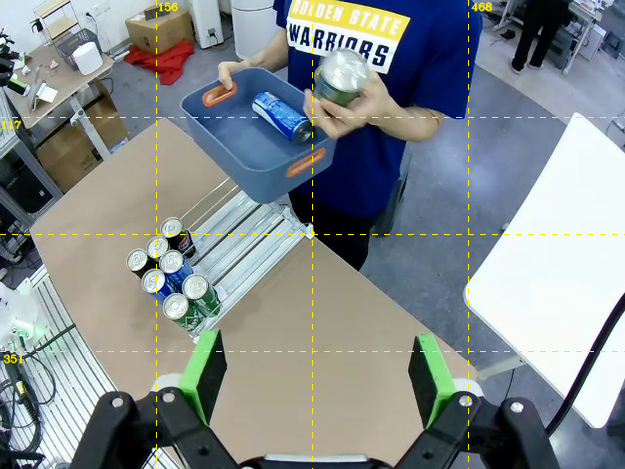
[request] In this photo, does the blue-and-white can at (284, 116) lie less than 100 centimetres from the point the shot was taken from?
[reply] yes
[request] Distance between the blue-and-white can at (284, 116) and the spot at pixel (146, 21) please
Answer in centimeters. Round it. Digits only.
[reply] 289
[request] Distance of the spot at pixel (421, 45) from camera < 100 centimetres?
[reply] yes
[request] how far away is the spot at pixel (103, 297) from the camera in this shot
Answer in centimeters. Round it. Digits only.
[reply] 78
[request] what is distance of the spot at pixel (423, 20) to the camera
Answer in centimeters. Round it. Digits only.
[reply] 51
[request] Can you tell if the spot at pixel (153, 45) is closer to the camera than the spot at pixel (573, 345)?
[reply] no
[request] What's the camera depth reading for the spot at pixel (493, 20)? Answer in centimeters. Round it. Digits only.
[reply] 323
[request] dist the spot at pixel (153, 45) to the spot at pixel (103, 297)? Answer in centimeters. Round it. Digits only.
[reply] 272
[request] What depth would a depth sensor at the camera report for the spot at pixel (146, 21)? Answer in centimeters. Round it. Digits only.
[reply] 244
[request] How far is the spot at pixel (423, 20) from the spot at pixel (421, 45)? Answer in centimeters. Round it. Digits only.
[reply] 5
